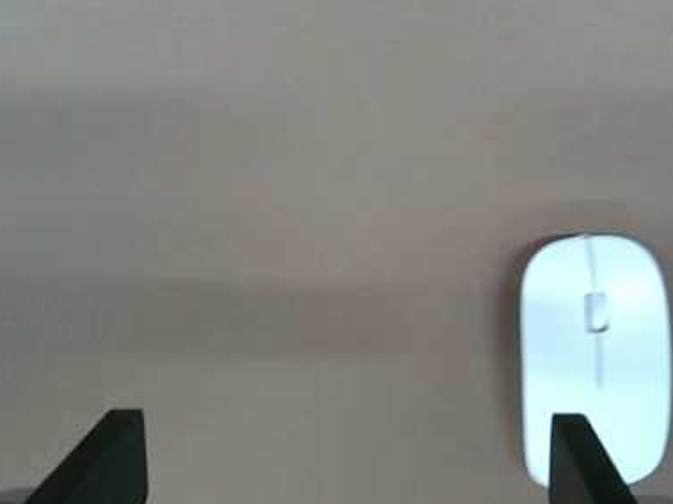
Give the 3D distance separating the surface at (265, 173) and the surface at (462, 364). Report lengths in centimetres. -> 11.5 cm
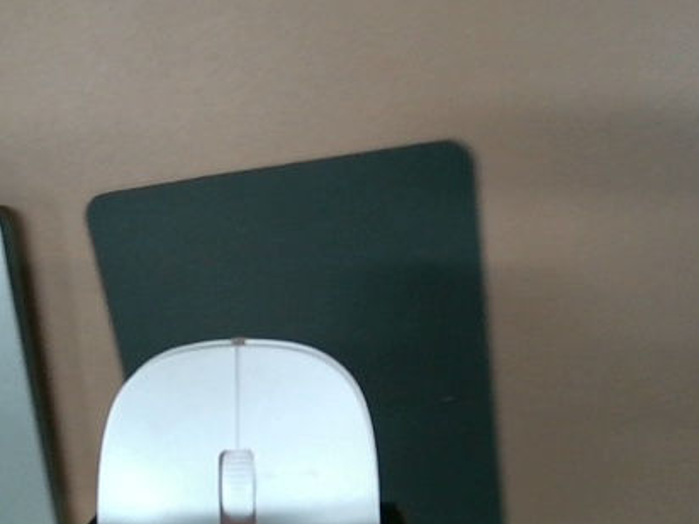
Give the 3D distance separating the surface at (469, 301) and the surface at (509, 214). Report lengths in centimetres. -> 3.8 cm
